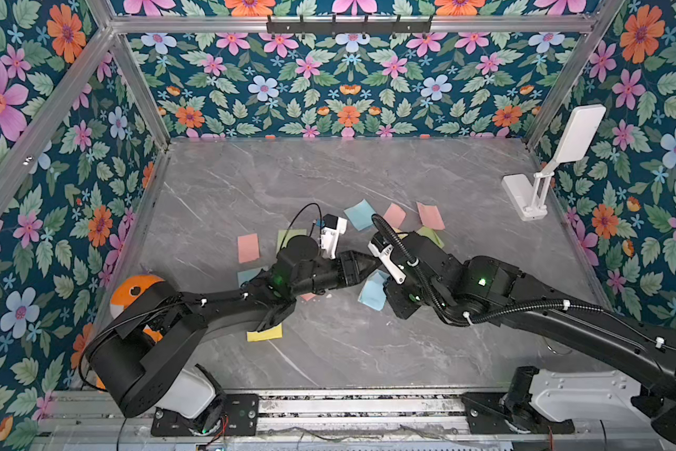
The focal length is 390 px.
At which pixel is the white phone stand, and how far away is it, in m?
(525, 194), 1.062 m
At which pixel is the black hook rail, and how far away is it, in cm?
(302, 28), 93.5 cm
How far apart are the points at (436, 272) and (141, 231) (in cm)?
83.4
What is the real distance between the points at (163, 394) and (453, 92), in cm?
100.5
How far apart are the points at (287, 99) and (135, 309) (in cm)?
78.9
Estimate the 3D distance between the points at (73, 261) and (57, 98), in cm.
35.8
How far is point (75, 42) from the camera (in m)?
0.855
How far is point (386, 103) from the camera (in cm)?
116.4
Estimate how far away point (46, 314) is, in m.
0.775
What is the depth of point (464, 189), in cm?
112.2
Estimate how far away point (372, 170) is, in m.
1.155
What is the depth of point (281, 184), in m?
1.121
